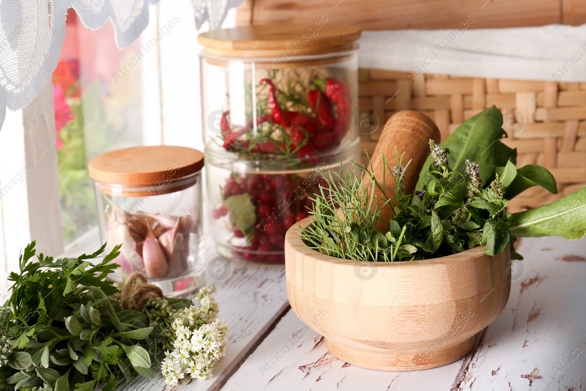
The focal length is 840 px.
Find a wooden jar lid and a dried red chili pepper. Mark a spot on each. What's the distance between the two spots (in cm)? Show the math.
Wooden jar lid: pixel (279, 40), depth ≈ 58.3 cm
Dried red chili pepper: pixel (338, 101), depth ≈ 61.2 cm
Difference in the image plane ≈ 5.8 cm
Depth difference = 61.2 − 58.3 = 2.9 cm
Distance = √(difference in the image plane² + depth difference²) = √(5.8² + 2.9²) = 6.5 cm
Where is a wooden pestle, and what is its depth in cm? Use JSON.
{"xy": [405, 141], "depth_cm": 52.9}
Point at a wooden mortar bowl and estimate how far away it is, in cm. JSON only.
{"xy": [395, 303], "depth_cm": 43.5}
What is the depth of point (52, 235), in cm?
61.7
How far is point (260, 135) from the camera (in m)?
0.59
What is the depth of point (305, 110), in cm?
60.5
